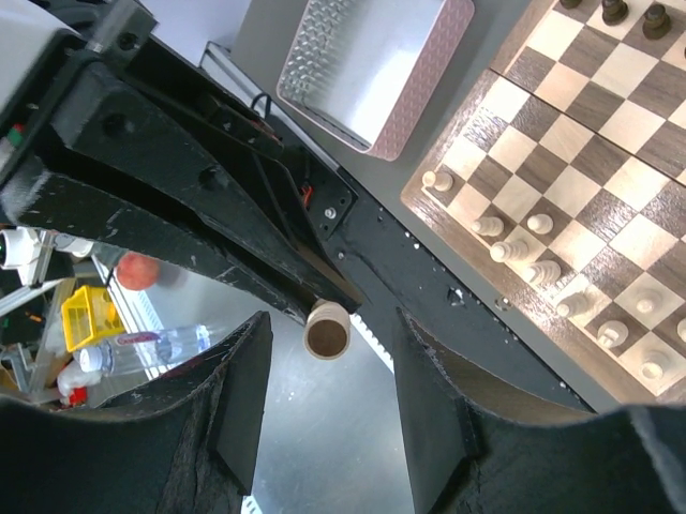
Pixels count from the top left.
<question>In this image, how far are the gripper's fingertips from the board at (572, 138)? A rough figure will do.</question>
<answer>Approximately 279 millimeters.</answer>
